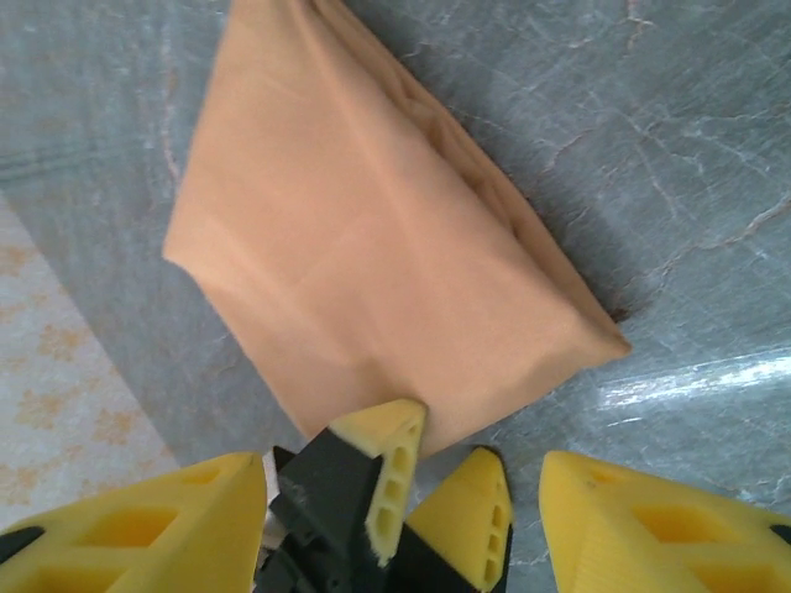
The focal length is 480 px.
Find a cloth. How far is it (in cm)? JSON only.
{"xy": [372, 260], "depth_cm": 20.0}
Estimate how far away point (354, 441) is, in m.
0.18
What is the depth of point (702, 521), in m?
0.07
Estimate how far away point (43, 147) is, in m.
0.48
